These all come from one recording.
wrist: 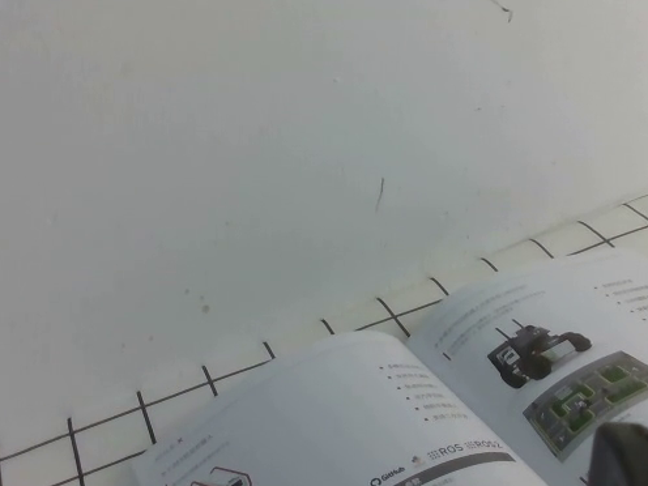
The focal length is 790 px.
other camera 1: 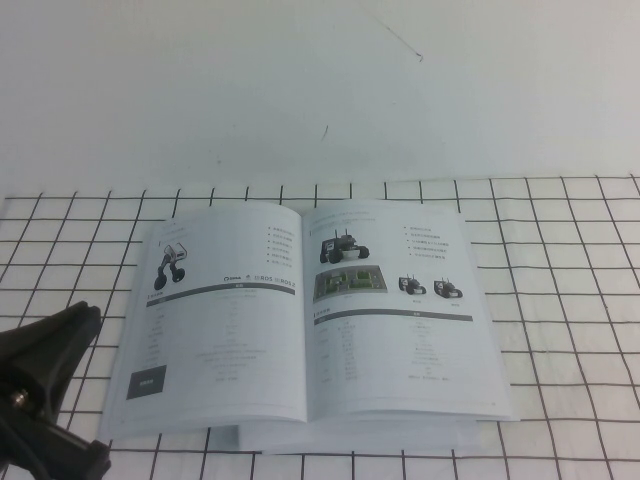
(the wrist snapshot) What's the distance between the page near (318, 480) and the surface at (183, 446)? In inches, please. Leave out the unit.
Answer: 4.3
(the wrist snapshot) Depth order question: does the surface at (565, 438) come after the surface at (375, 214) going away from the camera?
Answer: Nope.
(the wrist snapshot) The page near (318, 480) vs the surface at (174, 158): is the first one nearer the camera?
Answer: Yep.
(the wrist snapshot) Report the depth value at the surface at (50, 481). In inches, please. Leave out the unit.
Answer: 20.5
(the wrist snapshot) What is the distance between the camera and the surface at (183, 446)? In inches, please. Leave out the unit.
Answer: 19.8
